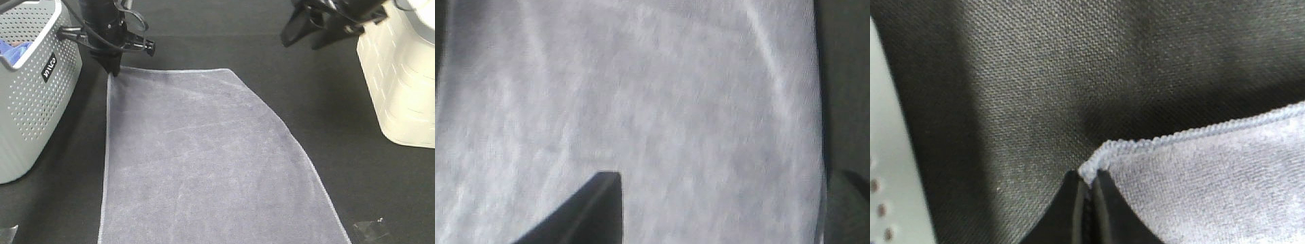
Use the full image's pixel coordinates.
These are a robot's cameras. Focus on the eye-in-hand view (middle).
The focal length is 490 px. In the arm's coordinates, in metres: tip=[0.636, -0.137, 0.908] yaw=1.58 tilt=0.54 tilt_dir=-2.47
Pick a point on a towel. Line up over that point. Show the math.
Towel: pixel (625, 57)
Where the gripper would land: (819, 150)
Offset right in the image ≈ -0.132 m
Offset up in the image ≈ 0.058 m
Image right, in the arm's axes = (cos(yaw), sin(yaw)) = (cos(1.58), sin(1.58)) = (-0.009, 1.000)
Image up, in the arm's axes = (-sin(yaw), cos(yaw)) = (-1.000, -0.009)
Move = offset right * image right + offset up * image up = -0.132 * (-0.009, 1.000) + 0.058 * (-1.000, -0.009) = (-0.057, -0.133) m
Goal = tip + move = (0.636, -0.137) + (-0.057, -0.133) = (0.579, -0.270) m
Length of the move = sqrt((-0.057)^2 + (-0.133)^2) = 0.145 m
Lined up before moving (within 0.02 m)? 0.145 >= 0.02, so no
